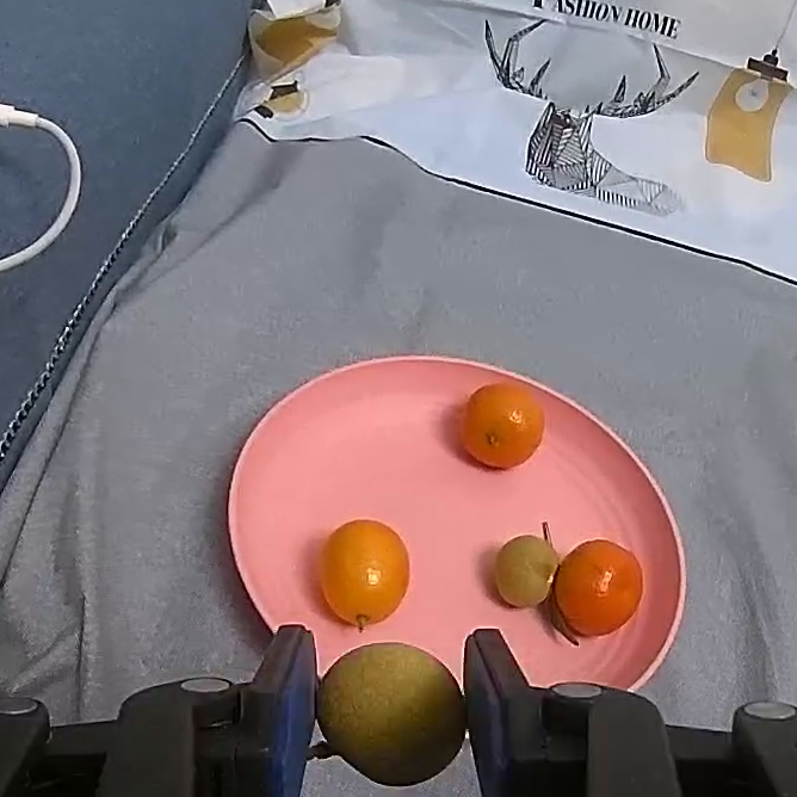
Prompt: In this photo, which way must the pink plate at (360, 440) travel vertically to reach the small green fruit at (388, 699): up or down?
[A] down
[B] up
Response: A

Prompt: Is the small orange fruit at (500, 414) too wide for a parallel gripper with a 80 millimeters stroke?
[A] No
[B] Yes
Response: A

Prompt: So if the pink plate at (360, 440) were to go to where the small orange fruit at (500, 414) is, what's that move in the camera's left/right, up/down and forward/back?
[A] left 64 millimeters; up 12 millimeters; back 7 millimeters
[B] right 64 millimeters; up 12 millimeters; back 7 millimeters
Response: B

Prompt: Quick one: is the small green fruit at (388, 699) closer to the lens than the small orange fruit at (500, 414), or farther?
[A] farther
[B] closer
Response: B

